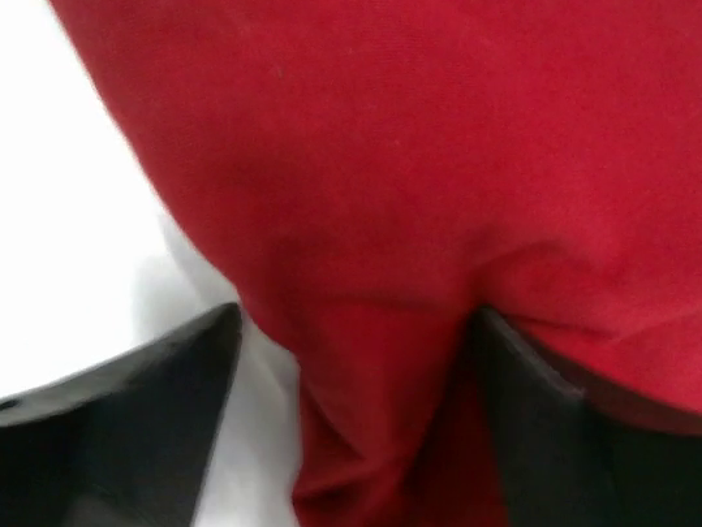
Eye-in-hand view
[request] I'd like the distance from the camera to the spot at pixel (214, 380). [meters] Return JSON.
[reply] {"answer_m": 0.131}
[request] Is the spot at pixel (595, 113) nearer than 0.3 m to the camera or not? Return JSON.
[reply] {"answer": true}
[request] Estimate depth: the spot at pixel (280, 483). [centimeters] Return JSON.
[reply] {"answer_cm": 15.6}
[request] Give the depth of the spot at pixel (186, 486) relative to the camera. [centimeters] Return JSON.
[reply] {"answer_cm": 11.4}
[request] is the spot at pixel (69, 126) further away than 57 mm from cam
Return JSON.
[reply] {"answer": true}
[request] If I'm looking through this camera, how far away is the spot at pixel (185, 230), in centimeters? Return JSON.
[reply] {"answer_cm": 13.6}
